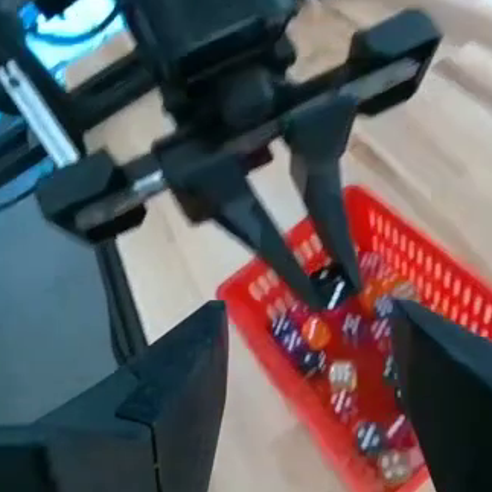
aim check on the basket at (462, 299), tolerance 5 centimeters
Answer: No
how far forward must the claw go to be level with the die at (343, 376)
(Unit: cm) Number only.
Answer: 14.9
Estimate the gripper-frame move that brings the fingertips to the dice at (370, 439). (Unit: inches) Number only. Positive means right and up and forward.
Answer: [+1.7, -5.7, +4.6]
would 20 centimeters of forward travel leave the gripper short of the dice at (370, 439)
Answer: No
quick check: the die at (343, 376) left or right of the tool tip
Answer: right
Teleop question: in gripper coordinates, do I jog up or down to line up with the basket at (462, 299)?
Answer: down
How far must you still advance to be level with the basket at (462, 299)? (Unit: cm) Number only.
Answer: 14.3
